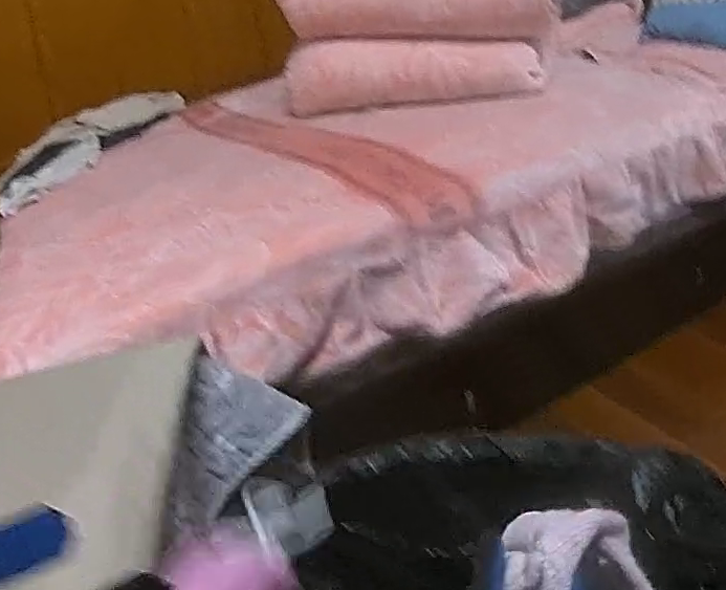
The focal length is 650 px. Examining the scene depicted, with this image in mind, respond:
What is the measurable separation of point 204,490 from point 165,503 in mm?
132

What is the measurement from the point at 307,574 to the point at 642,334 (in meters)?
1.027

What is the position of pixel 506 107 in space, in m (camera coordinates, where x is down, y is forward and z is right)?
(-0.388, 1.258, 0.275)

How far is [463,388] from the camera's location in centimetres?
98.3

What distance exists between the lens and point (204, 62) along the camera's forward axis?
3.233 meters

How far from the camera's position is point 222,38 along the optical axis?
10.581ft

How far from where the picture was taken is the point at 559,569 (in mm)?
108

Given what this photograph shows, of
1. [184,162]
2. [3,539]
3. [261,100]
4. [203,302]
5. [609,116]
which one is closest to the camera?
[3,539]

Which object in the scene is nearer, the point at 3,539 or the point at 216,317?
the point at 3,539

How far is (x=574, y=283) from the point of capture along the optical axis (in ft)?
3.244

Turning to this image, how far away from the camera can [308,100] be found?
1438 millimetres

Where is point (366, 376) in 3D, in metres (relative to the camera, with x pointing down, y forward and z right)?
(0.111, 0.885, 0.004)

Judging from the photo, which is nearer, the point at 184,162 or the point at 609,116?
the point at 609,116

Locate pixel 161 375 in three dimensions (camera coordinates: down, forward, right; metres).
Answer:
(0.060, 0.513, -0.168)

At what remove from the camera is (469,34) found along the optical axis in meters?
1.289

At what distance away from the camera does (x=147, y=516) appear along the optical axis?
388 millimetres

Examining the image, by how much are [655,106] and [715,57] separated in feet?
1.390

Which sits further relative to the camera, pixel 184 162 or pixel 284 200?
pixel 184 162

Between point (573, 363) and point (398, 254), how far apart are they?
42.5cm

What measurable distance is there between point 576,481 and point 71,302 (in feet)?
2.426

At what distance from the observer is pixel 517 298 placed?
95.3 centimetres

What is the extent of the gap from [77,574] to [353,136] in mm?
1012

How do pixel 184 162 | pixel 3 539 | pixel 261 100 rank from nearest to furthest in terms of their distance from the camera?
pixel 3 539 < pixel 184 162 < pixel 261 100
